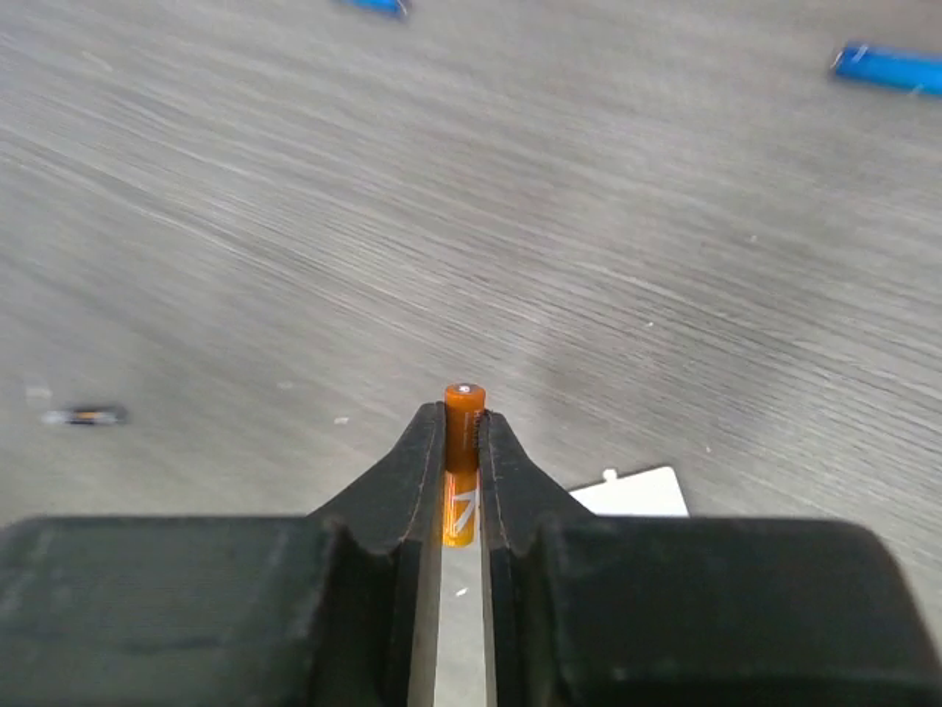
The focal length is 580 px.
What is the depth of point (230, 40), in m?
0.28
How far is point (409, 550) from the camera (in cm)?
6.6
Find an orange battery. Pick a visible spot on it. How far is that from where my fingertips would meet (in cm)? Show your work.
Where the fingertips would meet: at (462, 422), depth ≈ 14.9 cm
Orange battery: at (462, 396), depth ≈ 14.7 cm
Ahead = object depth − fingertip depth = 14.7 − 14.9 = -0.2 cm
Right of the fingertips ≈ 0.0 cm
Down from the fingertips ≈ -0.7 cm
Total distance = √(ahead² + right² + down²) = √((-0.2)² + 0.0² + (-0.7)²) = 0.7 cm
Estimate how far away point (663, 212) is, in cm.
22.5
